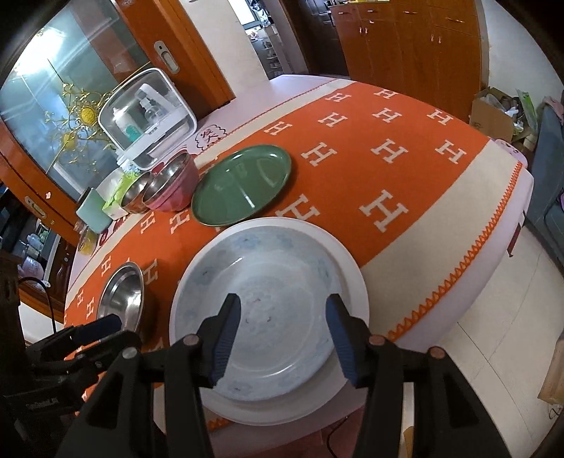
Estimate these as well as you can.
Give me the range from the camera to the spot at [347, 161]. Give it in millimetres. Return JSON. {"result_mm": 291}
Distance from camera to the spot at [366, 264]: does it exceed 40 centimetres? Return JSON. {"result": false}
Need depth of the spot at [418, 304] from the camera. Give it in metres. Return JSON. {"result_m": 0.167}
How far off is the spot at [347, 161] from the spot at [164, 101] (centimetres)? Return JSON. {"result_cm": 57.5}
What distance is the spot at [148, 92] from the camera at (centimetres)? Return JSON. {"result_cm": 42.0}
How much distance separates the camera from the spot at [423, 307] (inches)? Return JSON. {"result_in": 6.4}
